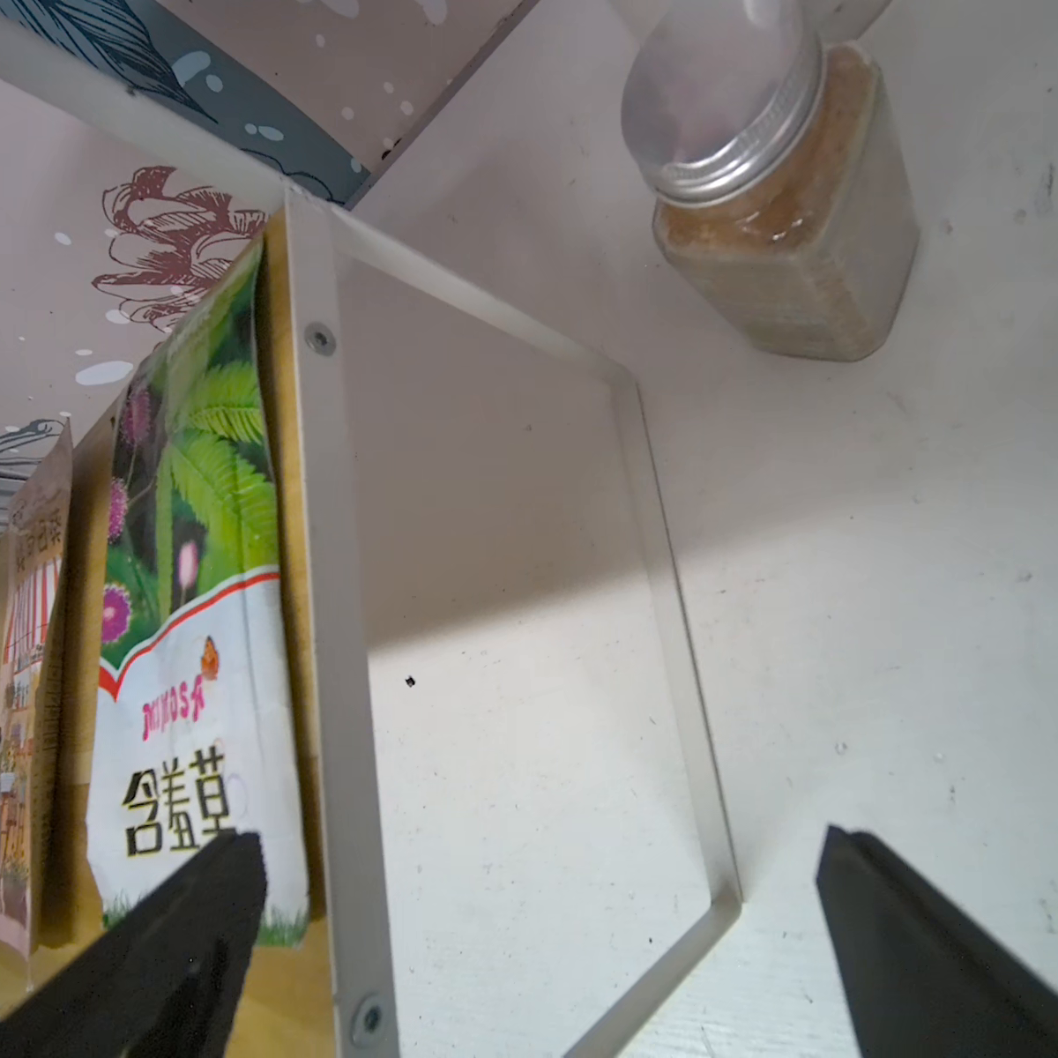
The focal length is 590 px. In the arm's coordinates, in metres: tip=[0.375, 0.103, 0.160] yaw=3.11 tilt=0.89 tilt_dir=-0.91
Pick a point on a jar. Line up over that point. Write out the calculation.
Jar: pixel (789, 237)
Where the gripper would land: (801, 741)
Gap right in the picture ≈ 0.029 m (measured parallel to the ground, though from here the point appears left of the landing spot)
Gap up in the picture ≈ 0.122 m
Picture right, in the arm's axes = (cos(yaw), sin(yaw)) = (cos(3.11), sin(3.11)) = (-1.000, 0.032)
Picture up, in the arm's axes = (-sin(yaw), cos(yaw)) = (-0.032, -1.000)
Move = gap right × picture right + gap up × picture up = 0.029 × (-1.000, 0.032) + 0.122 × (-0.032, -1.000) = (-0.033, -0.121) m
Target = tip + move = (0.375, 0.103) + (-0.033, -0.121) = (0.342, -0.018) m
Length of the move = √((-0.033)² + (-0.121)²) = 0.125 m
Already lined up (within 0.02 m)? 0.125 ≥ 0.02, so no
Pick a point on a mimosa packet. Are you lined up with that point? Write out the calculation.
Mimosa packet: pixel (193, 640)
Where the gripper would land: (801, 741)
Gap right in the picture ≈ -0.080 m
Gap up in the picture ≈ 0.031 m
Picture right, in the arm's axes = (cos(yaw), sin(yaw)) = (cos(3.11), sin(3.11)) = (-1.000, 0.032)
Picture up, in the arm's axes = (-sin(yaw), cos(yaw)) = (-0.032, -1.000)
Move = gap right × picture right + gap up × picture up = -0.080 × (-1.000, 0.032) + 0.031 × (-0.032, -1.000) = (0.079, -0.034) m
Target = tip + move = (0.375, 0.103) + (0.079, -0.034) = (0.454, 0.069) m
Length of the move = √(0.079² + (-0.034)²) = 0.086 m
Lined up (within 0.02 m)? 0.086 ≥ 0.02, so no
